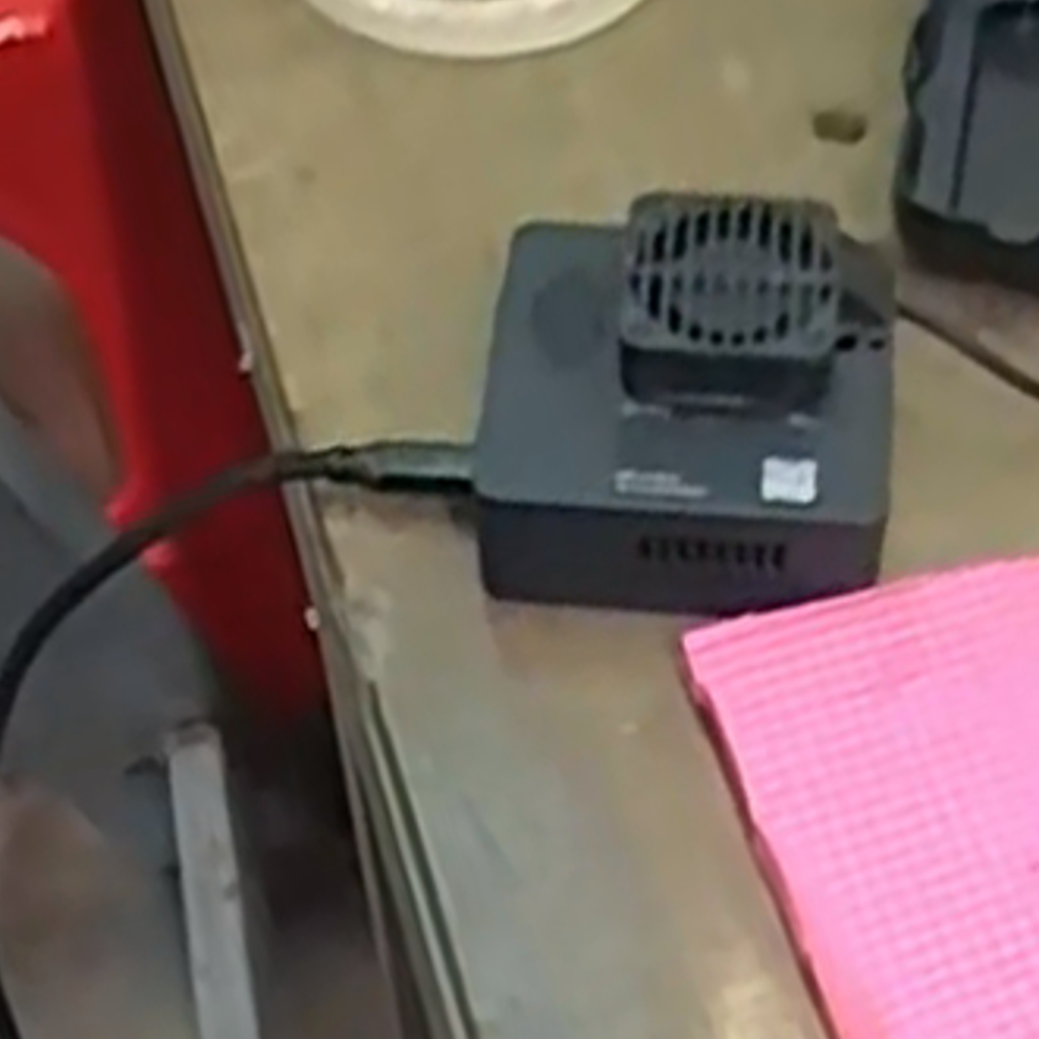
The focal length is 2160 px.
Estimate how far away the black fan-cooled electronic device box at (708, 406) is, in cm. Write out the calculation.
Edges: (682, 193), (682, 616)
Real size ≈ 8.2 cm
Size in the image = 616 - 193 = 423 px
Distance = focal length · real size / size in the image = 2160 · 8.2 / 423 = 41.9 cm
